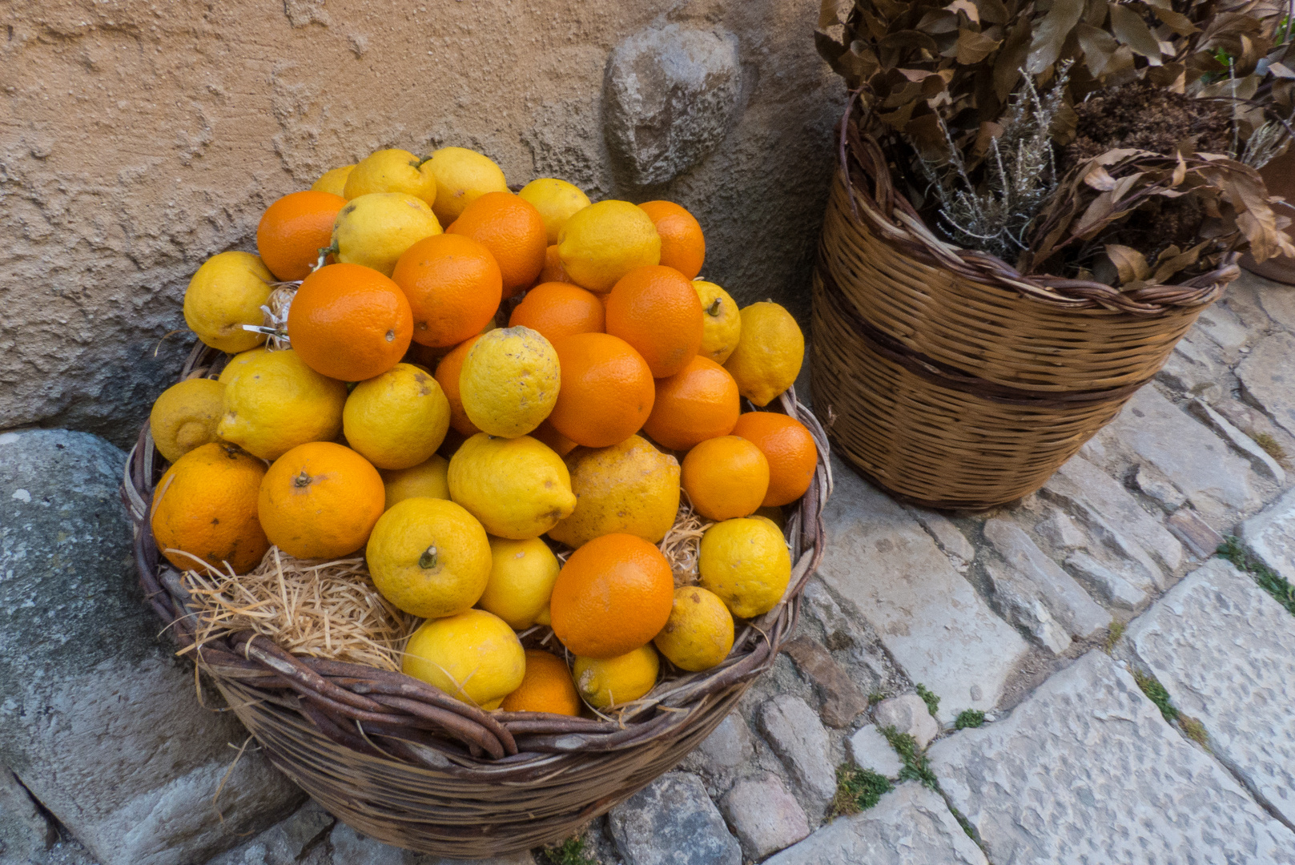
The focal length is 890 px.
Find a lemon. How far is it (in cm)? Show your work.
Pixel: (621, 492)
Edge pixels: (549, 530), (677, 469)
Apparent span = sqrt((677 - 549)^2 + (530 - 469)^2) = 142 px
Physical span ≈ 9.3 cm
Distance = focal length * physical span / apparent span = 890 * 9.3 / 142 = 58.3 cm
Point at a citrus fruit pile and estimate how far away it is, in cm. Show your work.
Pixel: (492, 422)
Edge pixels: (187, 314), (782, 537)
Apparent span = sqrt((782 - 187)^2 + (537 - 314)^2) = 635 px
Physical span ≈ 40.5 cm
Distance = focal length * physical span / apparent span = 890 * 40.5 / 635 = 56.8 cm
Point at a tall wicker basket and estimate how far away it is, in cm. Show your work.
Pixel: (967, 348)
Edge pixels: (816, 300), (1127, 398)
Apparent span = sqrt((1127 - 816)^2 + (398 - 300)^2) = 326 px
Physical span ≈ 30.4 cm
Distance = focal length * physical span / apparent span = 890 * 30.4 / 326 = 83.0 cm
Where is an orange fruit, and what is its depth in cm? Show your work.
Pixel: (210, 509)
Edge pixels: (207, 564), (215, 442)
Apparent span = sqrt((215 - 207)^2 + (564 - 442)^2) = 122 px
Physical span ≈ 7.4 cm
Distance = focal length * physical span / apparent span = 890 * 7.4 / 122 = 54.0 cm
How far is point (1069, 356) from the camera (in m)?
0.777
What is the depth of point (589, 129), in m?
0.857
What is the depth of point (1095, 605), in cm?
92.2
